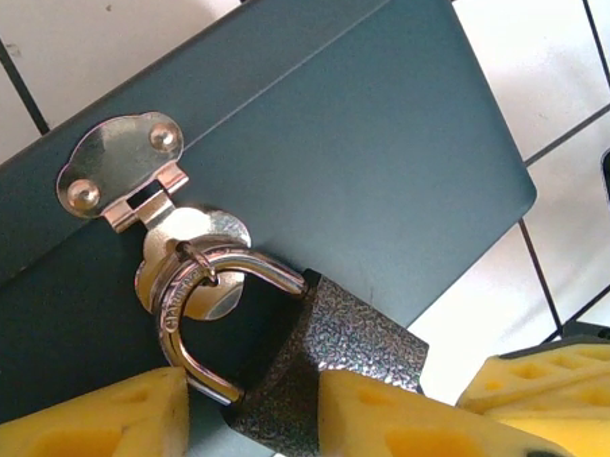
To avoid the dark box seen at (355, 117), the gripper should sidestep left.
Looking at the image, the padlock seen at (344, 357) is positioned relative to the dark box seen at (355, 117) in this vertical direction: down.
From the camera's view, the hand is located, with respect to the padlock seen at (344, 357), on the left.
